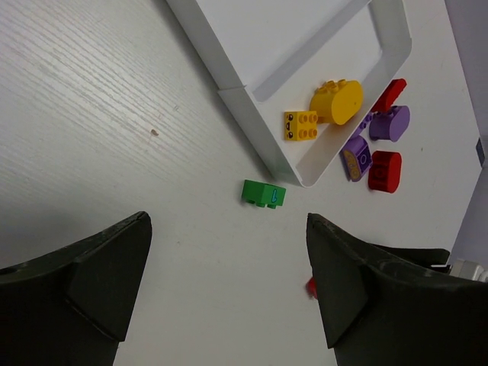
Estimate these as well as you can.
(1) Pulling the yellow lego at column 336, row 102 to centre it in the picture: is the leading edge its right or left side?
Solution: left
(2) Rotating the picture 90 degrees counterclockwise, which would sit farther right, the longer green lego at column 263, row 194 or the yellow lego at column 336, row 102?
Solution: the longer green lego
